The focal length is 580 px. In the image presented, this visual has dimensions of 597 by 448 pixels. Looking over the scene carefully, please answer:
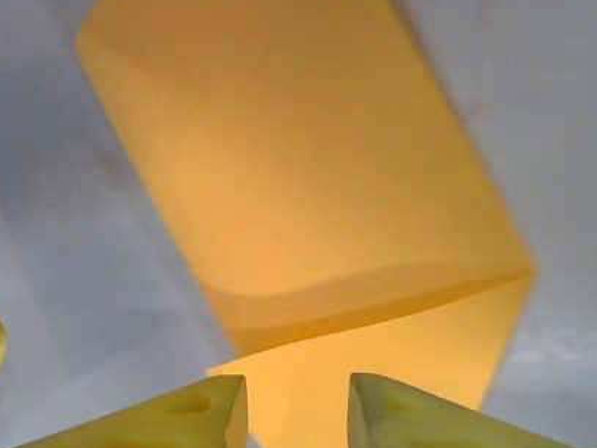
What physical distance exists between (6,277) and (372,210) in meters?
0.30

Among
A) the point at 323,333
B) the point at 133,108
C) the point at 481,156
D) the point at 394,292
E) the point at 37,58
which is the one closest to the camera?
the point at 481,156

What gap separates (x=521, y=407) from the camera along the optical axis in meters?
0.12

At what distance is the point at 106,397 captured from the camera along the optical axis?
297 mm

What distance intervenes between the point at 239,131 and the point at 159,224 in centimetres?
6.2

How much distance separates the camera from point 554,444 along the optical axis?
70mm

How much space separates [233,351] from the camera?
19.4 centimetres

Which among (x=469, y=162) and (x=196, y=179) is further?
(x=196, y=179)

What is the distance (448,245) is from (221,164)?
0.07m

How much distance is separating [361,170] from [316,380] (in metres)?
0.07

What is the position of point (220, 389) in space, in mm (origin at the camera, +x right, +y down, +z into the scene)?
(-11, 24, 85)

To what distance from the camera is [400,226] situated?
128mm

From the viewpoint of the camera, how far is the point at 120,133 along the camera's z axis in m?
0.20

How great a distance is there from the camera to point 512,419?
0.410ft

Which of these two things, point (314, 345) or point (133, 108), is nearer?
point (314, 345)

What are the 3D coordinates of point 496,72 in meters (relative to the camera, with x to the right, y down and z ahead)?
(0.035, -0.027, 0.101)

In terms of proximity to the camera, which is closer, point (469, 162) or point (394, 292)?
point (469, 162)

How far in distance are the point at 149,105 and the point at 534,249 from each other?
12.2 centimetres

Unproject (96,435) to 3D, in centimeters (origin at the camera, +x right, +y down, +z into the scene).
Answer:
(-2.5, 2.6, 7.1)

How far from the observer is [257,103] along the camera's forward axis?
0.477 ft

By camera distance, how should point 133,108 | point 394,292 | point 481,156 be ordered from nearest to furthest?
point 481,156, point 394,292, point 133,108

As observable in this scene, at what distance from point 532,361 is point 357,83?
0.220 ft

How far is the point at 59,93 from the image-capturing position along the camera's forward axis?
22.1cm
